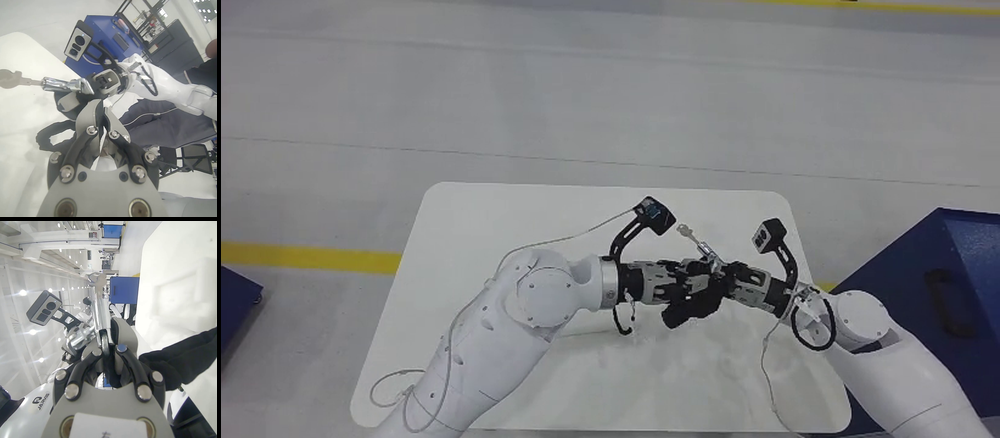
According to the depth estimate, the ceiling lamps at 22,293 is 3.5 m from the camera.
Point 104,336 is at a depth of 0.1 m.
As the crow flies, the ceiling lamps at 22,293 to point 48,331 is 2.0 m.
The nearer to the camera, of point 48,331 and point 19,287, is point 19,287.
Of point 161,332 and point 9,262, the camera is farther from point 9,262.
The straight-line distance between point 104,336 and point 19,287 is 5.0 m.
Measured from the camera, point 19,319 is 3.4 m away.
